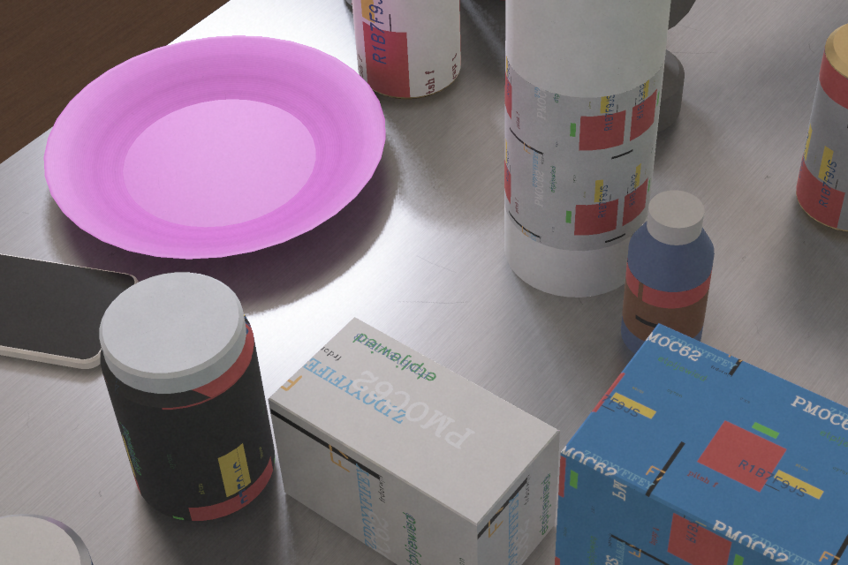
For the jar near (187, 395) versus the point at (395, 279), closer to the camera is the jar near (187, 395).
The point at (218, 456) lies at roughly 732 mm from the camera.
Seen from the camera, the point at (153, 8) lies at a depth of 2527 mm.
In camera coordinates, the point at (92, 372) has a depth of 848 mm.
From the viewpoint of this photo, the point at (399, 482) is 690 mm away.
